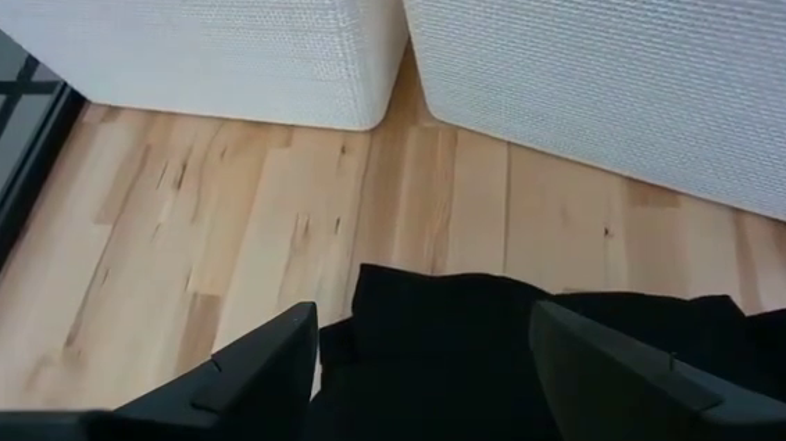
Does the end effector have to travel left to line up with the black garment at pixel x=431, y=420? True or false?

false

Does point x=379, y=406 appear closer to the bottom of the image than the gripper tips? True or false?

true

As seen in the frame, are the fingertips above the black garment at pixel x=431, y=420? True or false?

true

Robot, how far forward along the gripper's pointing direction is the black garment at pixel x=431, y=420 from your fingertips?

approx. 10.1 centimetres

